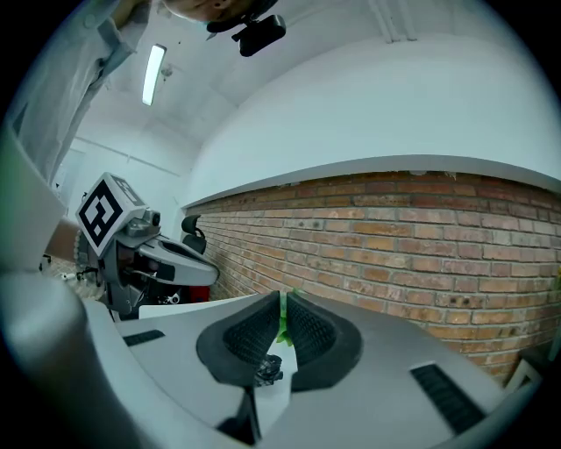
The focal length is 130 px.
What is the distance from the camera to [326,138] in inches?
21.95

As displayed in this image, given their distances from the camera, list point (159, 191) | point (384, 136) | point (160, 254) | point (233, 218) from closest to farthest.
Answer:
point (160, 254), point (384, 136), point (233, 218), point (159, 191)

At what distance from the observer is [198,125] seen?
237.6 centimetres

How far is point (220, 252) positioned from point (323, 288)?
1.047 metres

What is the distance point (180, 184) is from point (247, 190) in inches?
109.90

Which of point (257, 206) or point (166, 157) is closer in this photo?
point (257, 206)

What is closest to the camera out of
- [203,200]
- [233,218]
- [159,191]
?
[233,218]

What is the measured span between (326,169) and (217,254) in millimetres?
1233

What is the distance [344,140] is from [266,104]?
1210mm

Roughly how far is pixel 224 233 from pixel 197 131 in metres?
3.087

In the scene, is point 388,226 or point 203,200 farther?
point 203,200

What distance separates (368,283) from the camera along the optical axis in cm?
43.8

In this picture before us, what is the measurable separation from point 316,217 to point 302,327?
0.619m

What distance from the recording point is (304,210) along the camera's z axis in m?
0.719

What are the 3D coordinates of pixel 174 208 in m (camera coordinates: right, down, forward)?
(-2.466, -0.359, 2.577)

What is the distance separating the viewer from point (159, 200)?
7.695 ft

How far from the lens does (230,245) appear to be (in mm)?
1132

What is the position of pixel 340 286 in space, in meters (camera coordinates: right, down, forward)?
(0.251, 0.266, 0.505)

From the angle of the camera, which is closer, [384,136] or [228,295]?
[384,136]

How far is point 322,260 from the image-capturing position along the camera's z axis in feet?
1.930

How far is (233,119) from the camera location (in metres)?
1.763

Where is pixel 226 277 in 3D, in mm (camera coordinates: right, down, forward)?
(-476, 469, 1058)

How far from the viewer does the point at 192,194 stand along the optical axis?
2049mm
